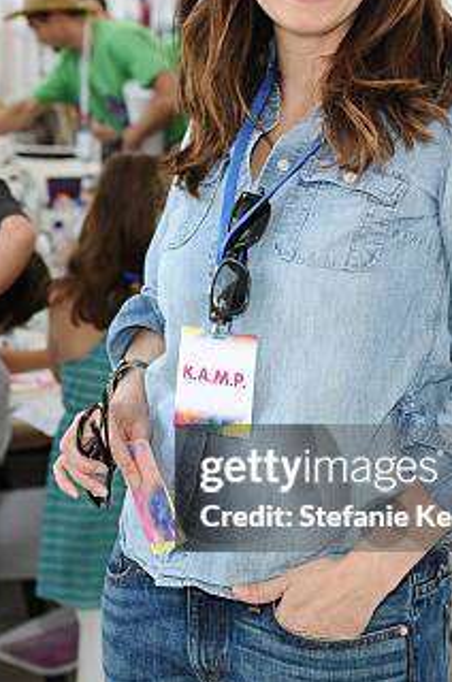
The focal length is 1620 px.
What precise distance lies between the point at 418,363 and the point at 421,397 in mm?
28

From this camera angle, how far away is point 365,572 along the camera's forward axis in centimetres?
126

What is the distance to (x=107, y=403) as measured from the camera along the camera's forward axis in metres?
1.44

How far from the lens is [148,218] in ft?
8.77

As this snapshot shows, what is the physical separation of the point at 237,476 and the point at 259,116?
325mm

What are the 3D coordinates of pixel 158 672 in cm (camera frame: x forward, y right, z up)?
(138, -6, -28)

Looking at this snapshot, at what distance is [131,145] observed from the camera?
5.26 metres

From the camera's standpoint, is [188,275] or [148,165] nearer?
[188,275]

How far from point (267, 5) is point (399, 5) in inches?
4.6

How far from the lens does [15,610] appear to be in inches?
158

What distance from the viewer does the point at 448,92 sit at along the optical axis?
1.28m

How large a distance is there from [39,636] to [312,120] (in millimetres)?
2462

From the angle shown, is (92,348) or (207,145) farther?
(92,348)

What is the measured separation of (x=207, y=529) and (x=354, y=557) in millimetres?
137

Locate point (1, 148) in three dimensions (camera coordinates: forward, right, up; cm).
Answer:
(582, -81, 69)

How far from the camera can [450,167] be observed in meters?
1.26

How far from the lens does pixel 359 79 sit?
1316 mm

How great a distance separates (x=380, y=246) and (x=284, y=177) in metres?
0.12

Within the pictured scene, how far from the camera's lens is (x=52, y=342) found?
281 cm

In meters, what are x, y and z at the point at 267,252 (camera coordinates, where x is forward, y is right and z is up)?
(1.33, 0.03, 0.07)
